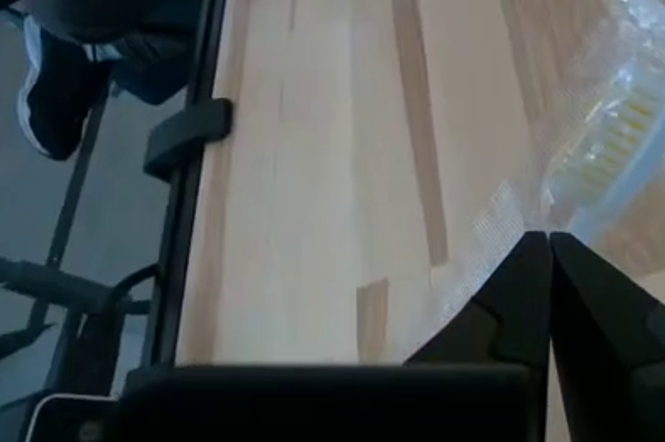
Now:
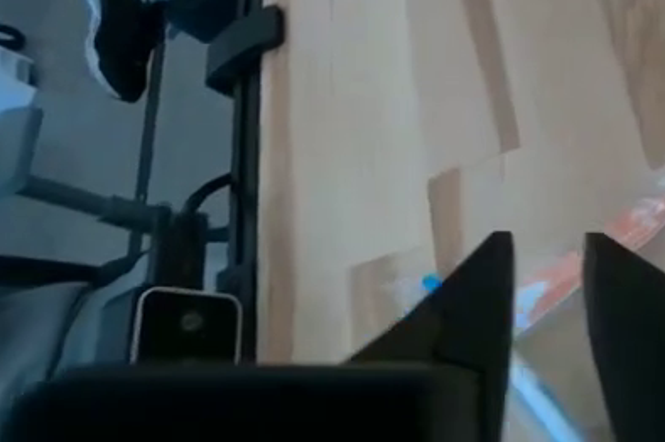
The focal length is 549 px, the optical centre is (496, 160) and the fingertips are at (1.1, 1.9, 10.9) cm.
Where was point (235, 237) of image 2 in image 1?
[154, 332]
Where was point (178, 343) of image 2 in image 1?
out of view
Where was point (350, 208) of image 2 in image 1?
[278, 309]
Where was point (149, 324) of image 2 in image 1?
[41, 437]
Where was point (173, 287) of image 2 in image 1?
[75, 394]
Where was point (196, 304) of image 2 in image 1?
[98, 411]
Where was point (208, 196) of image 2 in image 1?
[131, 288]
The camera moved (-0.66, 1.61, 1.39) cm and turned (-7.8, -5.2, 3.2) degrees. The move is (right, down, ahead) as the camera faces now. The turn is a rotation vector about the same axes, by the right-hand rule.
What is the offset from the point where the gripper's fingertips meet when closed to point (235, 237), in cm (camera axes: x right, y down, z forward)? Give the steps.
Same point in image 1: (154, 332)
Lens distortion: small, but the parallax is too slight for a reliable depth
Estimated depth ≈ 26.9 cm
Right of the camera = (x - centre x) × depth / focal length = (235 - 496) × 26.9 / 549 = -12.8 cm
Down from the camera = (y - centre y) × depth / focal length = (237 - 160) × 26.9 / 549 = 3.8 cm
From the fingertips = (right, down, depth) - fingertips = (-12.8, 3.8, 26.9) - (1.1, 1.9, 10.9) = (-13.9, 1.9, 16.0) cm
Between the fingers? no
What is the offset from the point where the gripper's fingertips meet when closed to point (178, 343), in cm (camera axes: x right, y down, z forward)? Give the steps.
Same point in image 1: out of view, so can't triangulate
Estimated depth ≈ 21.0 cm
Right of the camera ≈ -12.3 cm
Down from the camera ≈ 7.1 cm
From the fingertips = (right, down, depth) - fingertips = (-12.3, 7.1, 21.0) - (1.1, 1.9, 10.9) = (-13.4, 5.2, 10.1) cm
Between the fingers? no
